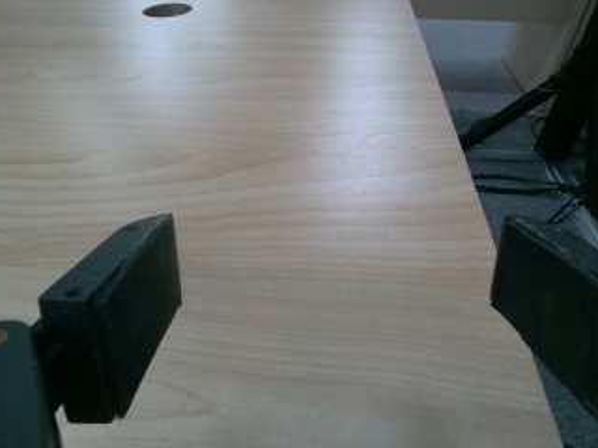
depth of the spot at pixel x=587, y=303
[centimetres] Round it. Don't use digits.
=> Seven centimetres.
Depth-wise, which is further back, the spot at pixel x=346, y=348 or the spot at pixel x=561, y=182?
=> The spot at pixel x=561, y=182.
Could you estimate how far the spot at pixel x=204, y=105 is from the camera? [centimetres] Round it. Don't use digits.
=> Twenty-six centimetres.
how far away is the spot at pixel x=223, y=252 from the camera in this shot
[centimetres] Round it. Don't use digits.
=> Seventeen centimetres.
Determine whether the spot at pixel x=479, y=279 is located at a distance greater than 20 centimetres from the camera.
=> No.
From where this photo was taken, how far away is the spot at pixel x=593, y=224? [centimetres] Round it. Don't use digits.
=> One hundred eleven centimetres.
